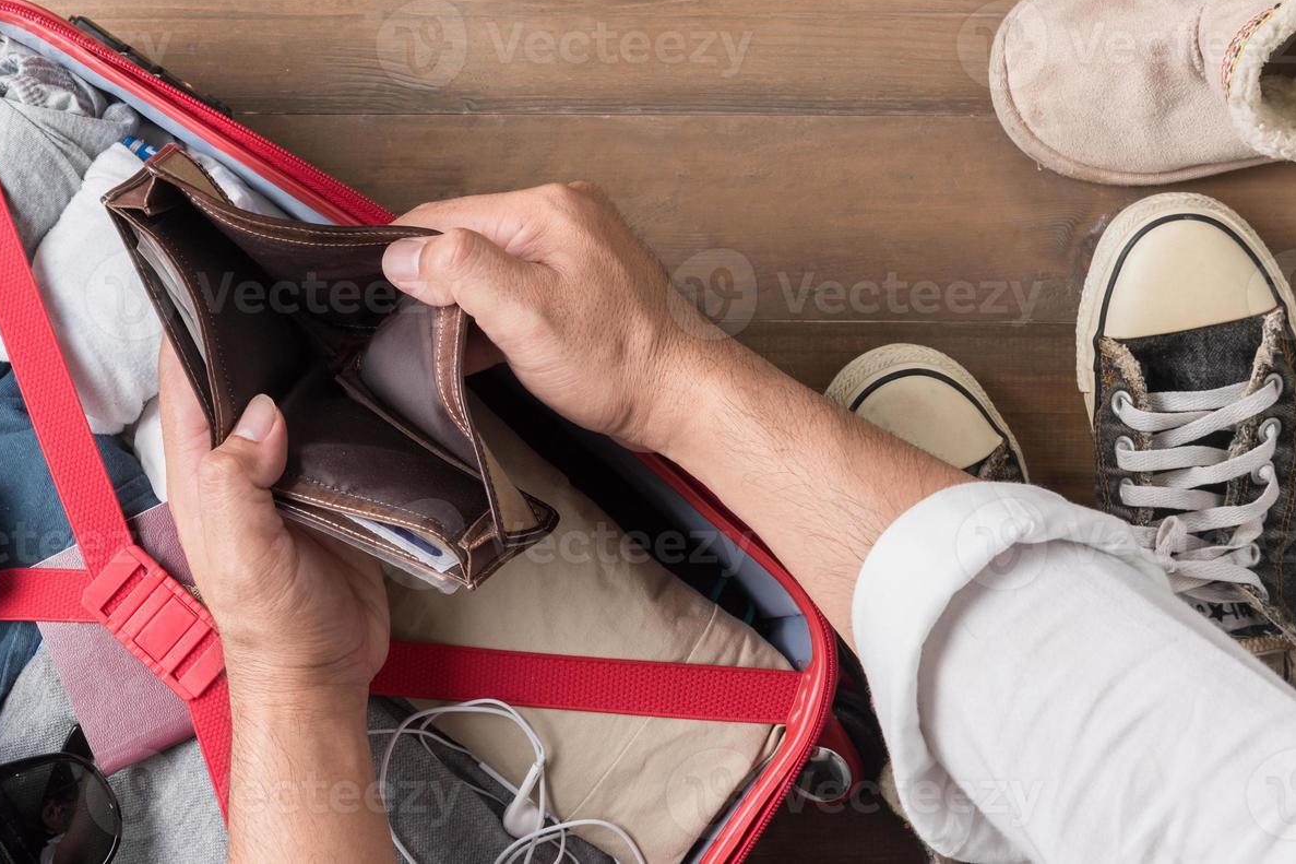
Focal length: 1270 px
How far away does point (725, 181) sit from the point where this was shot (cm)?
Roughly 63.5 cm.

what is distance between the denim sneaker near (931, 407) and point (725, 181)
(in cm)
Roughly 14.9 cm.

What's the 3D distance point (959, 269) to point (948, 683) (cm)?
Roughly 28.4 cm.

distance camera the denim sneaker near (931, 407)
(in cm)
Roughly 61.3 cm.

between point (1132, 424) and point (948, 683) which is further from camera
Point (1132, 424).

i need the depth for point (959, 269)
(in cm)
Roughly 63.8 cm.

